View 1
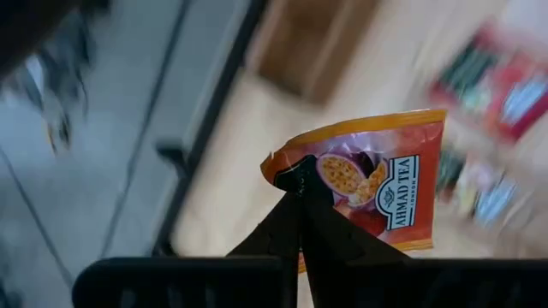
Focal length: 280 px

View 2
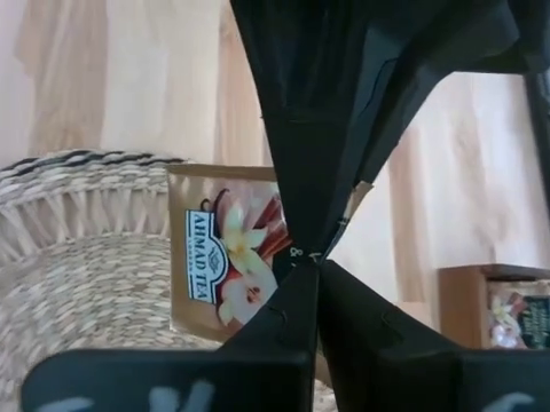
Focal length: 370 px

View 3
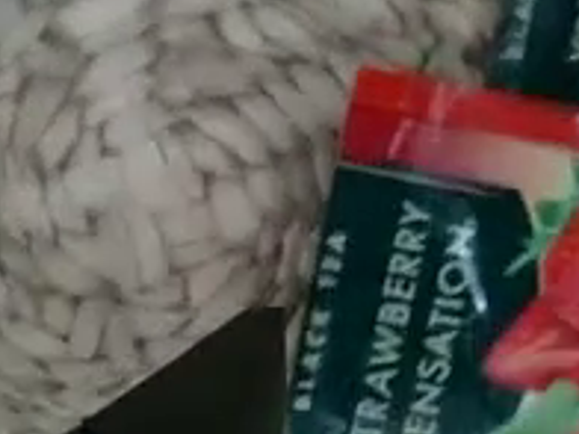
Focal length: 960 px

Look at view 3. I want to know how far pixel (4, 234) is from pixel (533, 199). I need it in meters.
0.068 m
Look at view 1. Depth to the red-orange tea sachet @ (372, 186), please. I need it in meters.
0.104 m
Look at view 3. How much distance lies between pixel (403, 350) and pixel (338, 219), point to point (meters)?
0.019 m
